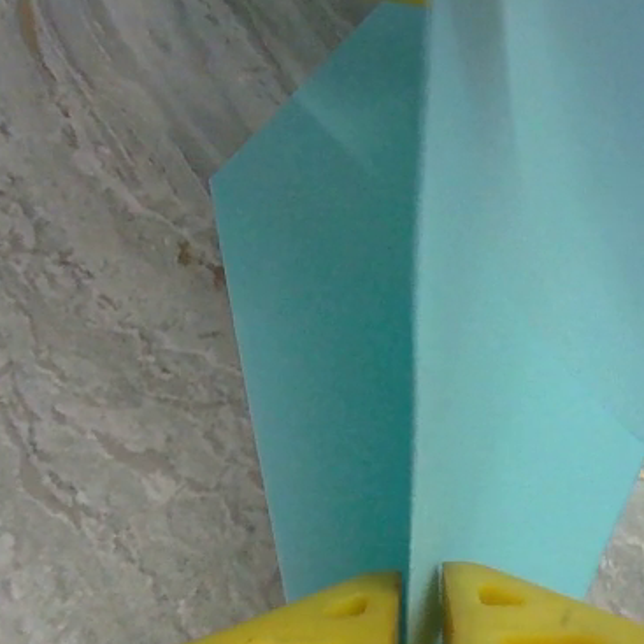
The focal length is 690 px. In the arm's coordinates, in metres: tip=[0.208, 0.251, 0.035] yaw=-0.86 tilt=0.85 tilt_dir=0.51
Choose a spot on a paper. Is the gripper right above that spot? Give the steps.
Paper: at (479, 243)
Where the gripper would land: (426, 600)
Gap right in the picture ≈ 0.016 m
Gap up in the picture ≈ 0.067 m
Picture right, in the arm's axes = (cos(yaw), sin(yaw)) = (cos(-0.86), sin(-0.86)) = (0.652, -0.758)
Picture up, in the arm's axes = (-sin(yaw), cos(yaw)) = (0.758, 0.652)
Move = gap right × picture right + gap up × picture up = 0.016 × (0.652, -0.758) + 0.067 × (0.758, 0.652) = (0.061, 0.032) m
New position = tip + move = (0.208, 0.251) + (0.061, 0.032) = (0.269, 0.283) m
Length of the move = √(0.061² + 0.032²) = 0.069 m
Lined up (within 0.02 m)? 0.069 ≥ 0.02, so no
